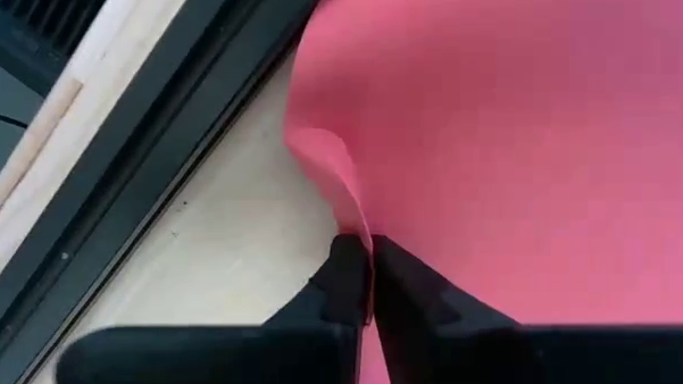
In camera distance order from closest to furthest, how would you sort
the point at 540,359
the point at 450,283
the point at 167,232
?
the point at 540,359
the point at 450,283
the point at 167,232

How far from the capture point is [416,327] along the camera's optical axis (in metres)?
0.064

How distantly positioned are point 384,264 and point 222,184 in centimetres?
4.4

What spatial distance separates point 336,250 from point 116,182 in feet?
0.190

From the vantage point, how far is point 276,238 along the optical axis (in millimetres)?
98

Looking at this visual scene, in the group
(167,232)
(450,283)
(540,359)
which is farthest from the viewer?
(167,232)

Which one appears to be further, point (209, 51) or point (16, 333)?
point (16, 333)

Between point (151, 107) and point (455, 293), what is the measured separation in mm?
78

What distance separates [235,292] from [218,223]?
0.91 inches

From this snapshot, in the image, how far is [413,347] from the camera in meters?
0.066

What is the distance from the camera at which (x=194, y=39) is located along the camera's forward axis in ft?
0.256

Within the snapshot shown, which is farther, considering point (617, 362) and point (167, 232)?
point (167, 232)

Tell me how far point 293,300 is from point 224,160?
0.130ft

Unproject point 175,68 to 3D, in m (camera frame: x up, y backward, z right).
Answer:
(0.027, -0.080, -0.037)

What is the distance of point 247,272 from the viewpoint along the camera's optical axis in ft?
0.333

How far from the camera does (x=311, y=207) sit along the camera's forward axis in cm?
9.5

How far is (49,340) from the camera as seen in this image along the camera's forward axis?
0.110 meters

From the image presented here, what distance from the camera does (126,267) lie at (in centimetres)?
10.2

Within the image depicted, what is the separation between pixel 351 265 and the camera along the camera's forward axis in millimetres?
82

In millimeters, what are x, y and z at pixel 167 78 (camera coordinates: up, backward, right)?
(25, -81, -39)

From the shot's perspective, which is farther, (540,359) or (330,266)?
(330,266)

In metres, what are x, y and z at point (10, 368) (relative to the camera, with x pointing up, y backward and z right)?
(-0.056, -0.115, -0.105)

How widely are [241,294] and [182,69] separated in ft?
0.202
